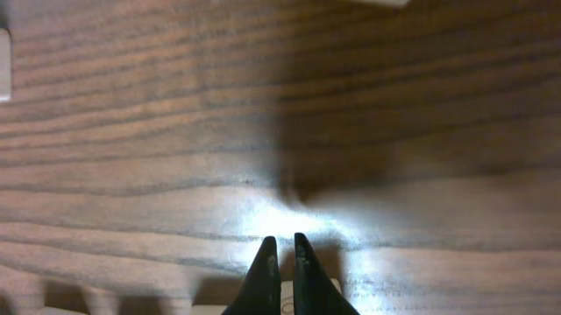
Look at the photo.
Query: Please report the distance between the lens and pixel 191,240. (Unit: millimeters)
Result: 126 millimeters
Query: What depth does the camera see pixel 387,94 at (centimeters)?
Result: 9.7 centimeters
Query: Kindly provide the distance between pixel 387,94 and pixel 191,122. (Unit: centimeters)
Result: 7.4 centimeters
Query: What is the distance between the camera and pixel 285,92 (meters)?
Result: 0.103 meters
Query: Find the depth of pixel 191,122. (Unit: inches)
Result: 4.4 inches
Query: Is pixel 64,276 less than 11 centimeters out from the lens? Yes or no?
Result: no
